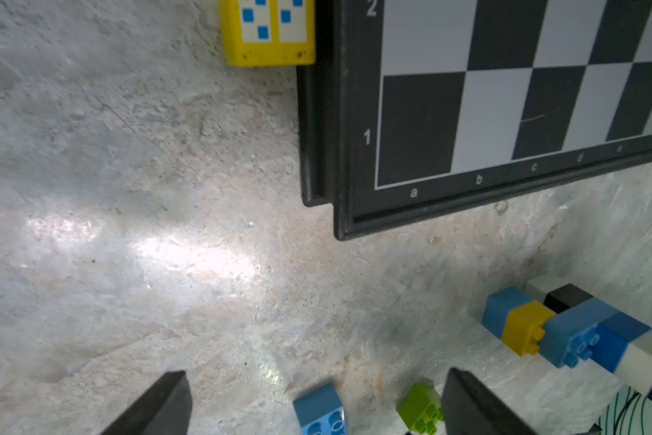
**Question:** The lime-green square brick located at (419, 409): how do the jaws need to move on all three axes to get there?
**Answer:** 9.1 cm right, 16.8 cm down and 9.7 cm forward in the gripper frame.

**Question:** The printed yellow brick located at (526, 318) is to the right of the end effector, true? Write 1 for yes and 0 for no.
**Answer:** 1

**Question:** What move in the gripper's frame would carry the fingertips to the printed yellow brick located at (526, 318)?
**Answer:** The fingertips will meet the printed yellow brick located at (526, 318) after a gripper-frame move of 17.3 cm right, 9.2 cm down and 11.9 cm forward.

